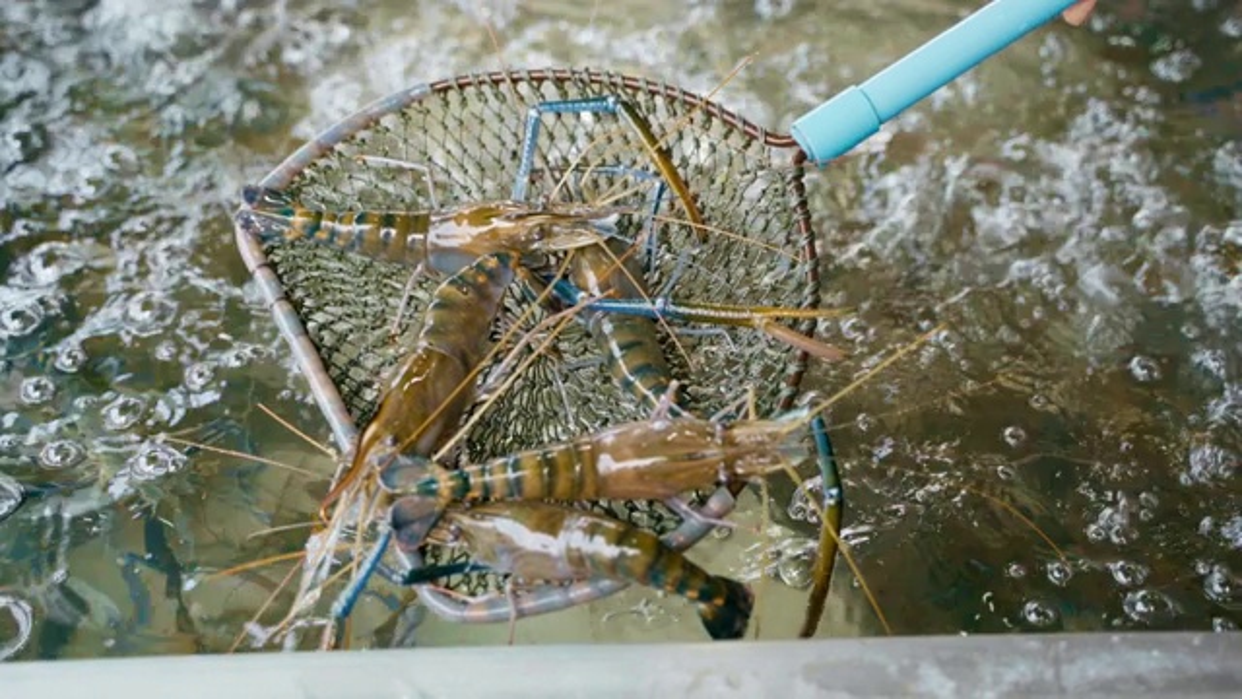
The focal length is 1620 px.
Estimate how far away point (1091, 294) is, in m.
0.99
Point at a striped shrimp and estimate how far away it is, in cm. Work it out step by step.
Position in the image: (614, 463)
Edge pixels: (381, 486), (804, 443)
Size in pixels = √((804 − 381)² + (486 − 443)²) = 425 px
Actual size ≈ 18.8 cm
Depth = focal length × actual size ÷ size in pixels = 1620 × 18.8 ÷ 425 = 71.7 cm
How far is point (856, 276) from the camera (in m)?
1.01
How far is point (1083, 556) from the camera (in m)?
0.84
